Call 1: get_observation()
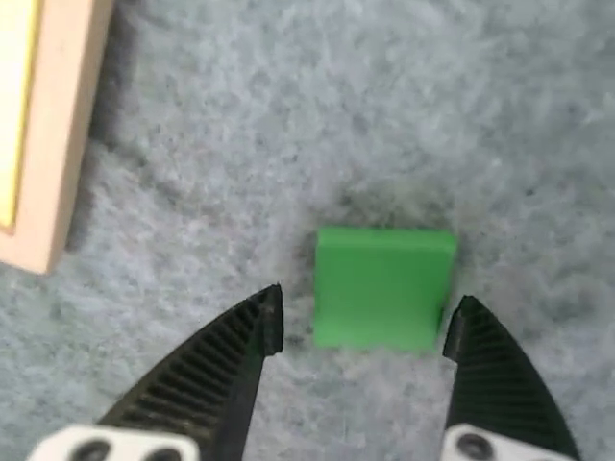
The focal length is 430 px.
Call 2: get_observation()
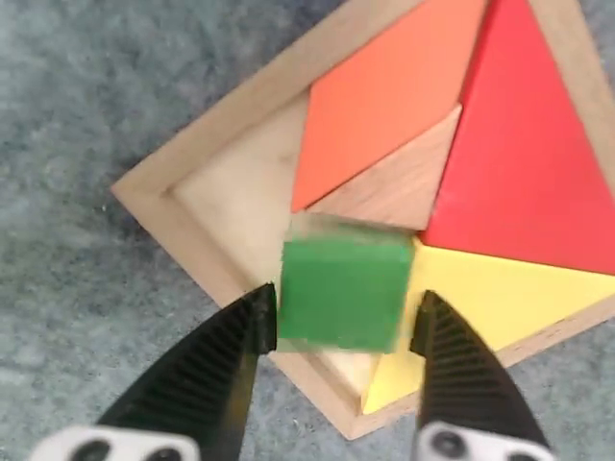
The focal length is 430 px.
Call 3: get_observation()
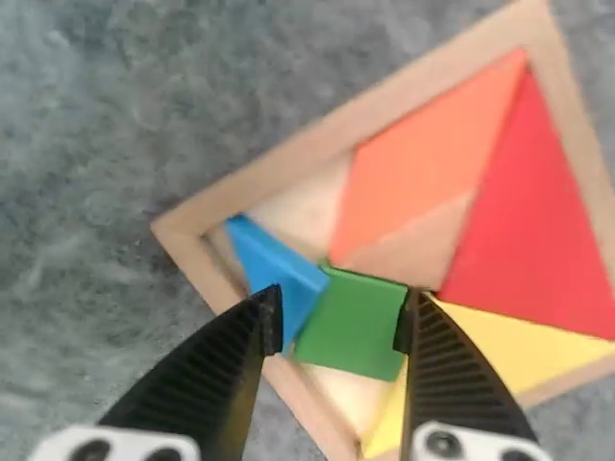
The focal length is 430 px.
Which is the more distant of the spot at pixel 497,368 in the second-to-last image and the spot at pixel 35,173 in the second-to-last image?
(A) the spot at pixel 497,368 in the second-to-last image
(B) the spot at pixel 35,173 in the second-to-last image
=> B
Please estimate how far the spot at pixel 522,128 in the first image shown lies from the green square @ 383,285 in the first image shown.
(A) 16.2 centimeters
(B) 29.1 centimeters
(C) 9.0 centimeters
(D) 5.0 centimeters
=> D
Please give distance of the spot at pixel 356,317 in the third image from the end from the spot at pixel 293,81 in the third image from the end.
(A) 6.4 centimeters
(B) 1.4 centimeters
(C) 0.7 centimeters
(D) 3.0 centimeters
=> A
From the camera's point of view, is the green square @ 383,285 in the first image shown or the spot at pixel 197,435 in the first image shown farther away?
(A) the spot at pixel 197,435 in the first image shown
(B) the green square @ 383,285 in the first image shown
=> B
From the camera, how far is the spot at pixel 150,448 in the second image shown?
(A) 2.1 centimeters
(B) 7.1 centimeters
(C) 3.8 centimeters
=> B
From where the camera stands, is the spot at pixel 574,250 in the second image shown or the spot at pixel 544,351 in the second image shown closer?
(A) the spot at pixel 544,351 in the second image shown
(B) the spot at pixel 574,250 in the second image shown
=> B
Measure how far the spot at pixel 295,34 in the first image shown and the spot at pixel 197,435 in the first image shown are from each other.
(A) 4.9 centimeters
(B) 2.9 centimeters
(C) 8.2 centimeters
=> C
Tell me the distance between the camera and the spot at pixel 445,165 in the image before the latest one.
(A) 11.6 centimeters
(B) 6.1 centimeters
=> A
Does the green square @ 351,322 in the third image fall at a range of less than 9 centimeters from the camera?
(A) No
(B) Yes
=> A
